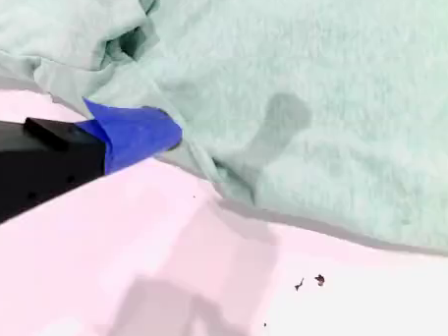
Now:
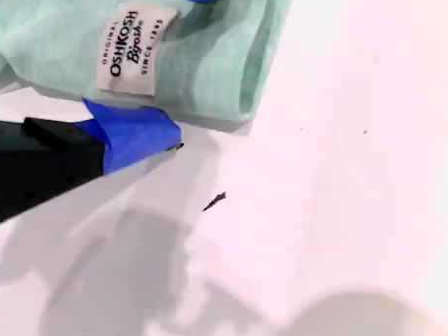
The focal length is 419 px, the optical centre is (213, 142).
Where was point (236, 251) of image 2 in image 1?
out of view
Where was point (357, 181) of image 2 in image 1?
out of view
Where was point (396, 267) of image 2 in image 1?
out of view
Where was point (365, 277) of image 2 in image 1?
out of view
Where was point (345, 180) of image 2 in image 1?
out of view
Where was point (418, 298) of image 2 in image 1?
out of view
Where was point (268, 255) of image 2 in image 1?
out of view
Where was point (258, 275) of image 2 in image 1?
out of view
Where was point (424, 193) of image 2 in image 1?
out of view
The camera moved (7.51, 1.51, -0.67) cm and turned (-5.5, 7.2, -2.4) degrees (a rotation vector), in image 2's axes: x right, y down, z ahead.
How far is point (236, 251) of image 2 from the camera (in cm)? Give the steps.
Match in image 1: out of view, so can't triangulate
Depth by eye ~ 10.4 cm
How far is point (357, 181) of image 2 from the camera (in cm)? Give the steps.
Match in image 1: out of view, so can't triangulate
Depth by eye ~ 9.7 cm
